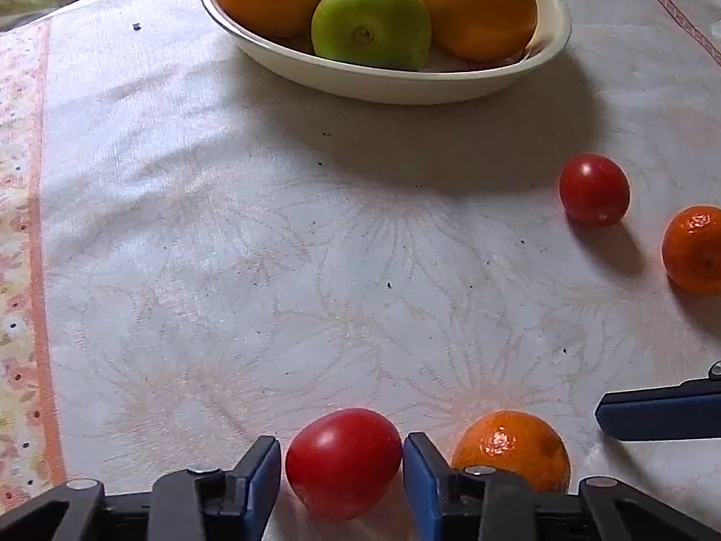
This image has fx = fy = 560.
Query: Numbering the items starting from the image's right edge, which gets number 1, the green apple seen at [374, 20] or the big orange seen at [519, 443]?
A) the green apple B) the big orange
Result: B)
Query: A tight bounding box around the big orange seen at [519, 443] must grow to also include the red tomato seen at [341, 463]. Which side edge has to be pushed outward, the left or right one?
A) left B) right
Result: A)
